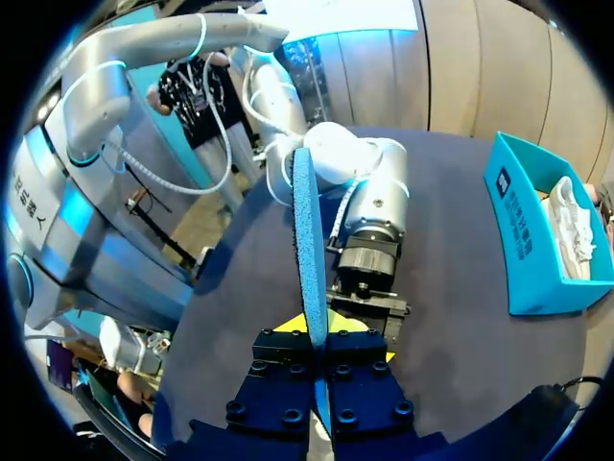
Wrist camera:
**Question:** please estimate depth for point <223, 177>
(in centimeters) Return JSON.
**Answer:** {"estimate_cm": 119.8}

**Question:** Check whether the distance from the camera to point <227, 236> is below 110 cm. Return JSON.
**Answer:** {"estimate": true}

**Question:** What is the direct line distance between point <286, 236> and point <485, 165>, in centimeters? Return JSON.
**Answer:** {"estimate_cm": 59.0}

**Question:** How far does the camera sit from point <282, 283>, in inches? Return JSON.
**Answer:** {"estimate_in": 14.1}

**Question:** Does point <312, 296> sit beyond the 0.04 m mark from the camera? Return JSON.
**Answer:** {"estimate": true}

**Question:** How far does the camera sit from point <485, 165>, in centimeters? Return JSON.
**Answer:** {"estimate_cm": 41.4}

